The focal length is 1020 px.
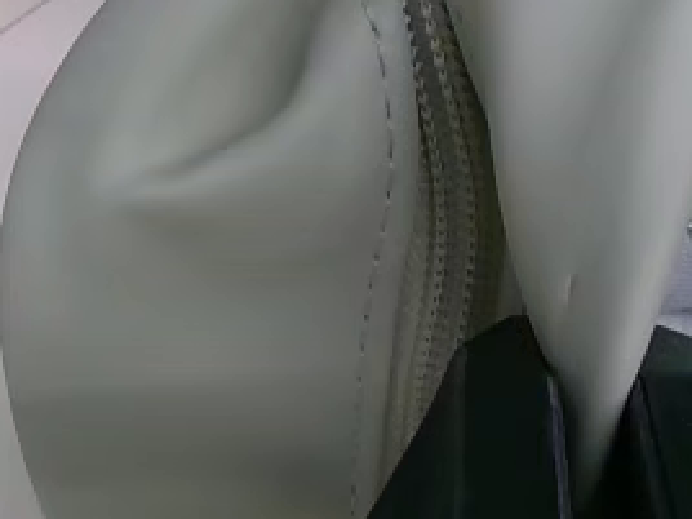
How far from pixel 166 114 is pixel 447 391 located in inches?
2.13

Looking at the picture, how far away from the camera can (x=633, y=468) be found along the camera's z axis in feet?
0.225

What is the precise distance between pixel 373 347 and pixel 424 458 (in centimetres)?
3.8

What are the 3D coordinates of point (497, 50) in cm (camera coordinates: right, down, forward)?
(1.4, -1.9, 9.1)

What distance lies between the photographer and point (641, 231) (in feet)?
0.255

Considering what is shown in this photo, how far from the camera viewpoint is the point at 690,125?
0.081 m

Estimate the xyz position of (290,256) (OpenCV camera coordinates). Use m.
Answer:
(-0.006, 0.000, 0.109)

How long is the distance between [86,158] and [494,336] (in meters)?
0.055

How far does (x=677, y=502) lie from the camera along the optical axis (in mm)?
64

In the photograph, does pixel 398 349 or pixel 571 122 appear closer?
pixel 571 122

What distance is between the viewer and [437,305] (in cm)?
10.2

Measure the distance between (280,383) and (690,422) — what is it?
53 mm

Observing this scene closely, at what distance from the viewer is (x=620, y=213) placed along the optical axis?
0.257 feet

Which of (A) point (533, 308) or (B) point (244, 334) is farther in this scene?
(B) point (244, 334)

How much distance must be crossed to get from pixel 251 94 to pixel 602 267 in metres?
0.050

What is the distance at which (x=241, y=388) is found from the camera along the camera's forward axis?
0.372 feet

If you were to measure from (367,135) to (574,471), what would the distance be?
1.65 inches

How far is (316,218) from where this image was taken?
0.349 feet

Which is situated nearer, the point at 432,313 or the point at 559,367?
the point at 559,367

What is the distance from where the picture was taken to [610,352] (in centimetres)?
7.6

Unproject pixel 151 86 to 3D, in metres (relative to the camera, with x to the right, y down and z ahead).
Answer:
(-0.021, -0.019, 0.113)
